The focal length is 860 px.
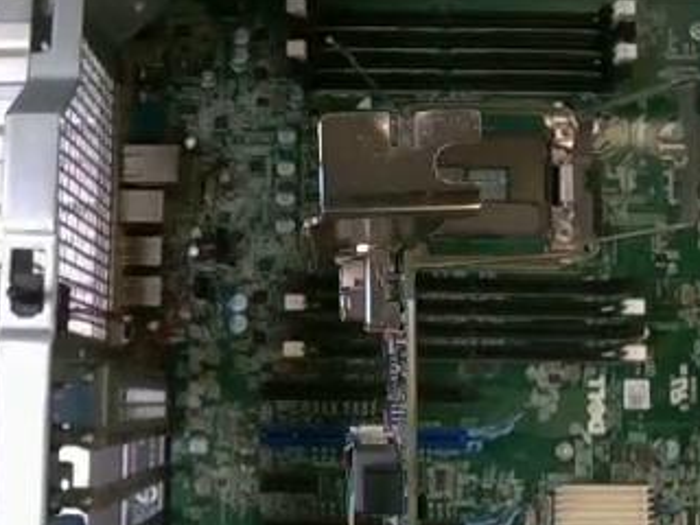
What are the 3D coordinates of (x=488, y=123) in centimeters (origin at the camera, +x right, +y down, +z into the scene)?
(6.3, -6.3, 40.9)

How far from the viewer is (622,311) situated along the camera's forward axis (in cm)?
38.3

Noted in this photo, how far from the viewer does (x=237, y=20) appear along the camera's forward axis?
1.357 feet

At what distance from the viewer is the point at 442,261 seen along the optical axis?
39.0 centimetres

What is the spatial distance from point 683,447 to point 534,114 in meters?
0.165

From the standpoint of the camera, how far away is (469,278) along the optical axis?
0.395 metres

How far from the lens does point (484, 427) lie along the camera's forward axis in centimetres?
38.4

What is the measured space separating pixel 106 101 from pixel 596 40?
223mm

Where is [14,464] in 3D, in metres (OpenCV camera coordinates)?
(-0.094, 0.056, 0.232)

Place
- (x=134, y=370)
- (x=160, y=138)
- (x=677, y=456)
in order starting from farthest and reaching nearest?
(x=160, y=138) → (x=677, y=456) → (x=134, y=370)

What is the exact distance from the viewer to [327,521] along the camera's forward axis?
14.73 inches

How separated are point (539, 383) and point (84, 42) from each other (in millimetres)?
238

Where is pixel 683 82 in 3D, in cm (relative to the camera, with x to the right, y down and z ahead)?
(15.3, -8.2, 41.3)

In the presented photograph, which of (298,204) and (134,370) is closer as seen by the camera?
(134,370)

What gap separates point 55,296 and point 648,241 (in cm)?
27.1

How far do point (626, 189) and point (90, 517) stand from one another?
275 mm

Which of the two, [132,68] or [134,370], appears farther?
[132,68]

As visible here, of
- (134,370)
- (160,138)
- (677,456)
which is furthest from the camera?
(160,138)

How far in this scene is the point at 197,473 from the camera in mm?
380

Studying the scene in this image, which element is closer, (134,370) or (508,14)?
(134,370)

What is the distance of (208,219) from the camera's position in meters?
0.396

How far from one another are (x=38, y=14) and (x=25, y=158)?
5.4 cm

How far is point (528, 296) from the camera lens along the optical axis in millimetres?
394
